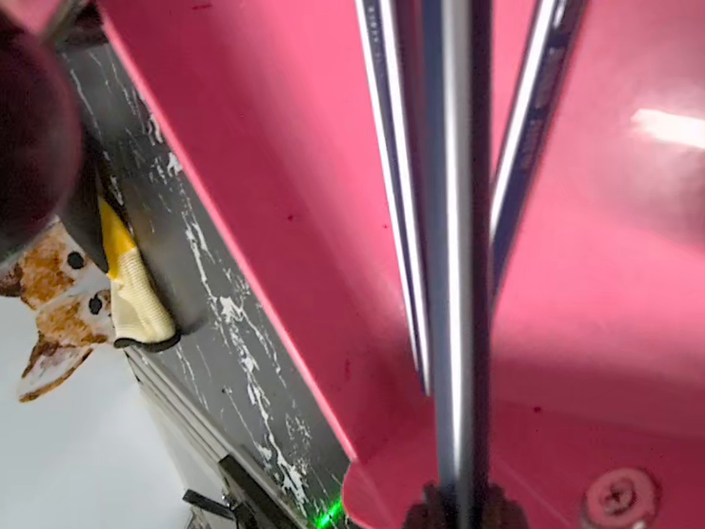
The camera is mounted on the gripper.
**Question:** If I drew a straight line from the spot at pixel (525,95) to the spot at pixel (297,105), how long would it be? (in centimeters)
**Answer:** 7.0 centimeters

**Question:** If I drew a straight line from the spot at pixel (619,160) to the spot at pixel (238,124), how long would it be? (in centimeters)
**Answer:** 9.8 centimeters

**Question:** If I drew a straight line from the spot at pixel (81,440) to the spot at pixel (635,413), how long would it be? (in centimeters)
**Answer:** 66.2 centimeters

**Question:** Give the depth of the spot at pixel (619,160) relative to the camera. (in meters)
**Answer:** 0.110 meters

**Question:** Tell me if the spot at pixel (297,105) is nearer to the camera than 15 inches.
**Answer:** yes

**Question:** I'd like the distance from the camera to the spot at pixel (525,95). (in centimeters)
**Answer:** 11.3 centimeters

